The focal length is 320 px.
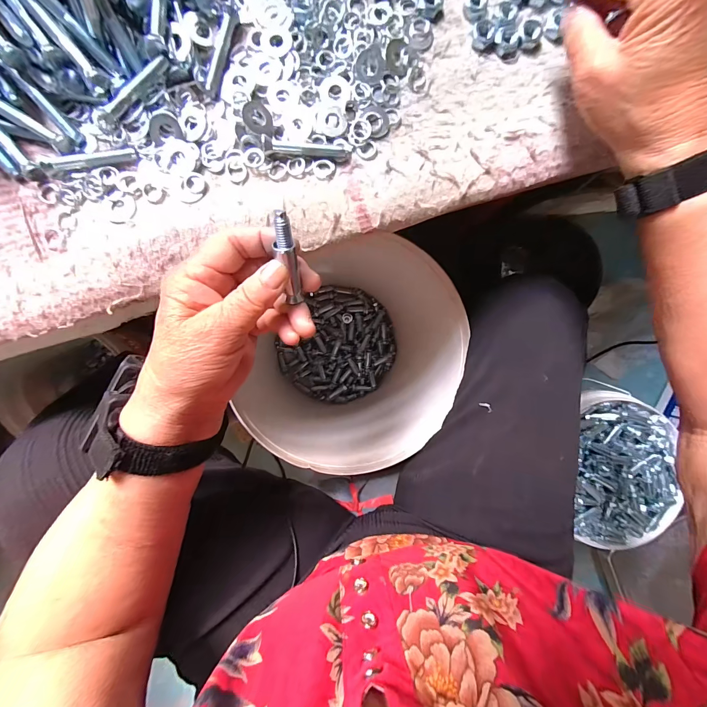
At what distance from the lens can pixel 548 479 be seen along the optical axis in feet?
1.08

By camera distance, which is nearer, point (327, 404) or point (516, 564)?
point (516, 564)

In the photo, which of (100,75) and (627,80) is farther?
(100,75)

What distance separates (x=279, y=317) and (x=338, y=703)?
0.802ft

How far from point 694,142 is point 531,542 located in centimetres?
34.7

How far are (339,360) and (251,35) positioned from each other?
0.53 m

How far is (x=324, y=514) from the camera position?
1.274 feet

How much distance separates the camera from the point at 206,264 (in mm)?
180

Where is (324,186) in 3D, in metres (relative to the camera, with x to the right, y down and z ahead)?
(-0.021, -0.121, 0.230)

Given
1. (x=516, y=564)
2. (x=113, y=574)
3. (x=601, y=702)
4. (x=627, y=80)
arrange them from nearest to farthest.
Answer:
(x=601, y=702), (x=627, y=80), (x=113, y=574), (x=516, y=564)

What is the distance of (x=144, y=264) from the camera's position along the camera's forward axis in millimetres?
222

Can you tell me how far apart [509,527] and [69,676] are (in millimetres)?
361

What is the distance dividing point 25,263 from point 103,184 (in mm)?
75

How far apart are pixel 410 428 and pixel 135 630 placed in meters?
0.35

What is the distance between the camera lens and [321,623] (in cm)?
23.8

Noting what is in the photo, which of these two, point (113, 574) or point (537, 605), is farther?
point (537, 605)

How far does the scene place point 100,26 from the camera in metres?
0.20

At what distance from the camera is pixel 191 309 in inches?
7.01

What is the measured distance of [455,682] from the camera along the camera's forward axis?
0.19 metres

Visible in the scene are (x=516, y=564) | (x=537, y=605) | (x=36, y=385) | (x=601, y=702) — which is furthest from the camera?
(x=36, y=385)

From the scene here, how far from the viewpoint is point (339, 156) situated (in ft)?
0.76

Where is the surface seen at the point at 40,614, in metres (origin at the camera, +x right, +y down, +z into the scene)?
(-0.186, 0.156, 0.189)

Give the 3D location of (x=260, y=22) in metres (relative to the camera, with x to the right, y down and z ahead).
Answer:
(-0.066, -0.233, 0.223)
